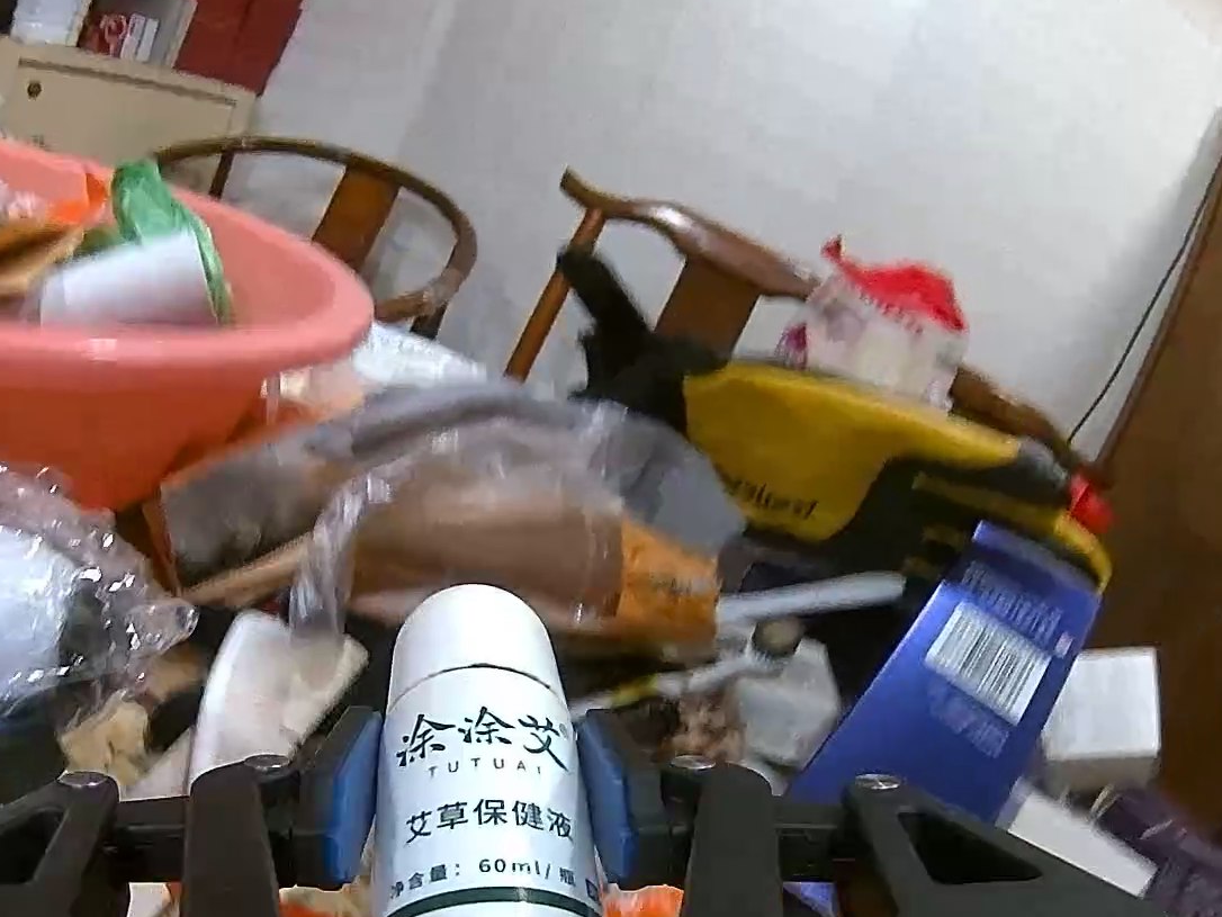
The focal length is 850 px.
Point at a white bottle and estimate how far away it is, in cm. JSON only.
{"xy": [479, 787], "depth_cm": 10.9}
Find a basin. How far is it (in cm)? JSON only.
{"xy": [44, 381], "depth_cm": 18.7}
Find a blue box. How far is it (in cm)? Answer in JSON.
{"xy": [978, 663], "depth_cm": 24.5}
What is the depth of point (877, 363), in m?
0.500
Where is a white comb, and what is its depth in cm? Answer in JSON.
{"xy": [258, 697], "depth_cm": 24.1}
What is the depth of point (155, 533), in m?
0.279
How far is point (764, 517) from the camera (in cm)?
35.0
